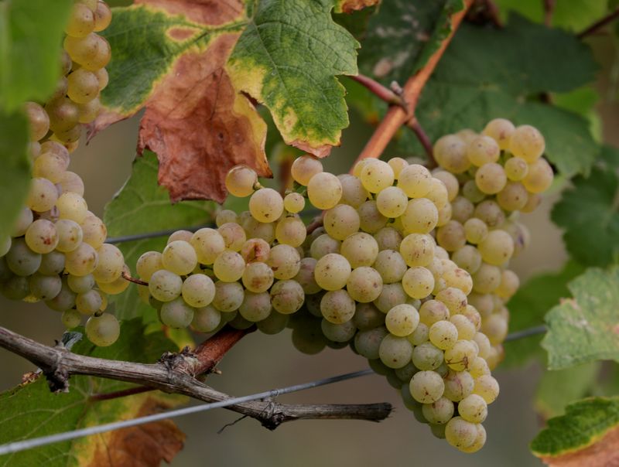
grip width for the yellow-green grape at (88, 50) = 1.7 cm.
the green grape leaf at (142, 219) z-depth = 50.5 cm.
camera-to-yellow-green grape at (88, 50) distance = 39.4 cm.
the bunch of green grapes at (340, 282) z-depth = 39.3 cm.
